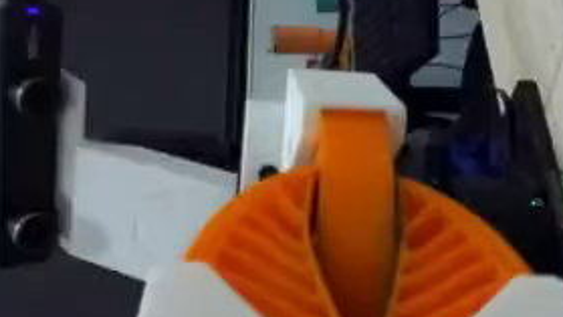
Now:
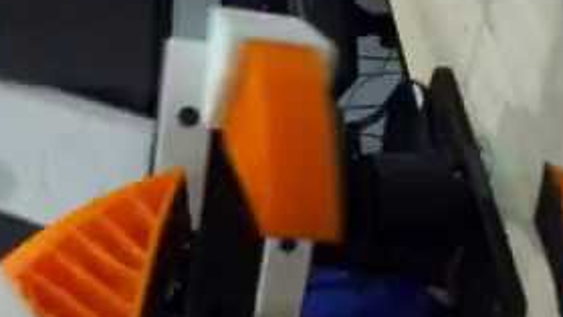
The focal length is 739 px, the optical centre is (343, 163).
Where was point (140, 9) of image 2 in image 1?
out of view
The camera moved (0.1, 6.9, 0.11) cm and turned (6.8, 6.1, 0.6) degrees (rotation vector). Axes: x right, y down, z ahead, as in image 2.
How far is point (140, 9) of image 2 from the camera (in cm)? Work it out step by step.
Match in image 1: out of view, so can't triangulate
Estimated depth ≈ 326.2 cm
